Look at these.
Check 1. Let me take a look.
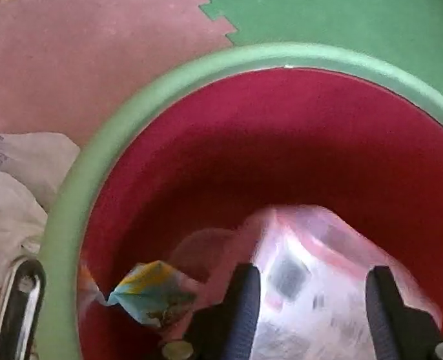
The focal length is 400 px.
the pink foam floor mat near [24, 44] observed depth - 16 inches.
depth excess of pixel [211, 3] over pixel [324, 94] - 11 inches.
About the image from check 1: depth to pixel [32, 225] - 12 inches.
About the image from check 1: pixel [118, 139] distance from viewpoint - 6 inches.
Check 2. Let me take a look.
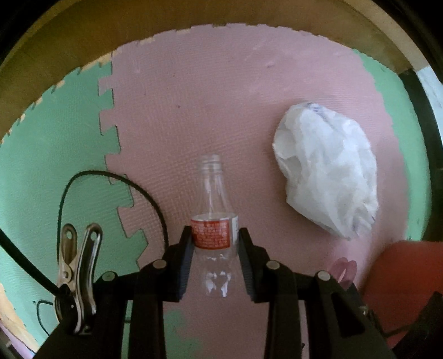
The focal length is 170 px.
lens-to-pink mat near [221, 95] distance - 7 inches.
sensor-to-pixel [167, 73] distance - 7 inches.
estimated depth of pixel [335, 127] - 6 inches.
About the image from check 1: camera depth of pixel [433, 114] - 8 inches.
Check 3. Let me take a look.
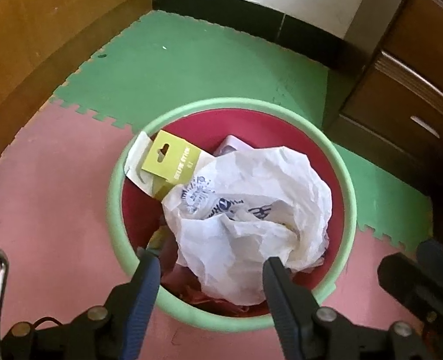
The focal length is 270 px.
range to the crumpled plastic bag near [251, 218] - 9 inches.
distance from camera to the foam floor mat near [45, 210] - 18 inches.
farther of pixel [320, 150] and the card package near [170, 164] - Pixel [320, 150].
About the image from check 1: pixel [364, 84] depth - 8 inches.
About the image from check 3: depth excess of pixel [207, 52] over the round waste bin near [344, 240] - 20 inches.
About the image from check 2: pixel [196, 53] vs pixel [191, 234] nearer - Pixel [191, 234].
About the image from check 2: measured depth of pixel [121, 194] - 6 inches.
